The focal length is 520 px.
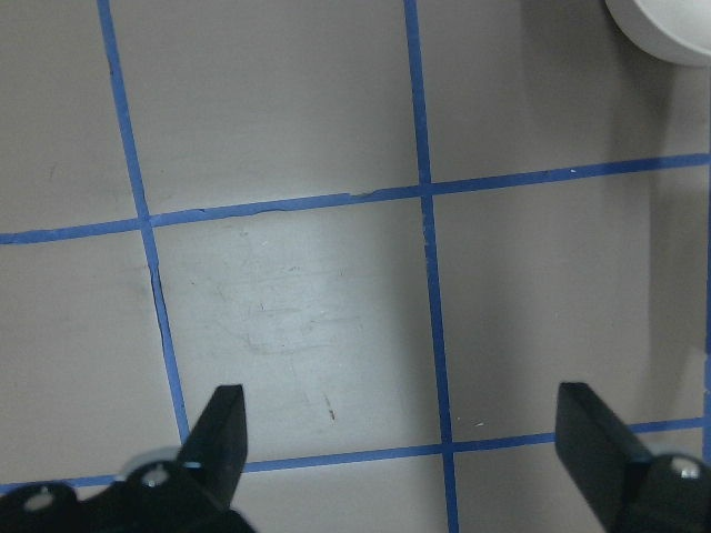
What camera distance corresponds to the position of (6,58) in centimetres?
41.4

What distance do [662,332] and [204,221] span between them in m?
0.41

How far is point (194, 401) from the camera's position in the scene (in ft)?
1.55

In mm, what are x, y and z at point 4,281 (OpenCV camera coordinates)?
(-313, 14, 450)

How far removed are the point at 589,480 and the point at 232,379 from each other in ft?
1.28

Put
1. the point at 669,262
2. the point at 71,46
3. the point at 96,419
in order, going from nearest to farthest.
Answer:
the point at 71,46 → the point at 669,262 → the point at 96,419

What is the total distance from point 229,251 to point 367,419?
0.642 ft

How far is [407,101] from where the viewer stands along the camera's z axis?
0.42 m

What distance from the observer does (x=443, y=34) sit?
16.18 inches

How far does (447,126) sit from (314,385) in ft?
0.83

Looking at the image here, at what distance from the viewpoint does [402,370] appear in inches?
18.36

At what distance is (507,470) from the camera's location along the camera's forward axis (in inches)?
19.12

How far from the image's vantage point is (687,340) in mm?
460

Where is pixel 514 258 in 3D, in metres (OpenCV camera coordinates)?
(0.129, -0.006, 0.446)

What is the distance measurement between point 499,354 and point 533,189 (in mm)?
148

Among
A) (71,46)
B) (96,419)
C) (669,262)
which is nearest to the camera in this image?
(71,46)

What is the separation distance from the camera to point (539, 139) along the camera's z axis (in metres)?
0.43

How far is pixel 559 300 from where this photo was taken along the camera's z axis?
0.45m

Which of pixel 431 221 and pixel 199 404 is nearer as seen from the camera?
pixel 431 221

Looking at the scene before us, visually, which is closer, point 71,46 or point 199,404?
point 71,46

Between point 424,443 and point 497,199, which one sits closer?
point 497,199

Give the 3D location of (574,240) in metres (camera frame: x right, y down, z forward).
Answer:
(0.179, -0.021, 0.443)

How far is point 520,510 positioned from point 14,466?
479 mm
